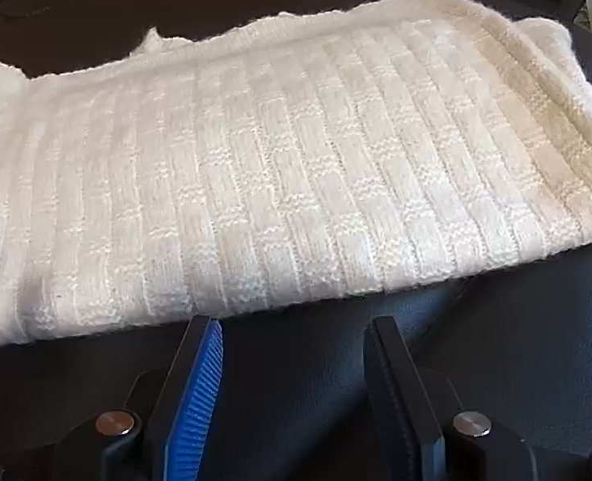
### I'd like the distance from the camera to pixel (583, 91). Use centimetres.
25.1 cm

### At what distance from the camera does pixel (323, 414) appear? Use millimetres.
187 mm

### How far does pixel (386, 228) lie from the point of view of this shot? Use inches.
8.6 in

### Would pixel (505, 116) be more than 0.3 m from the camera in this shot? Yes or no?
No

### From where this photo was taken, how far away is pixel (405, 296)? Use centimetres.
21.8 cm

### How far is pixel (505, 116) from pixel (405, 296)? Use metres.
0.120 m

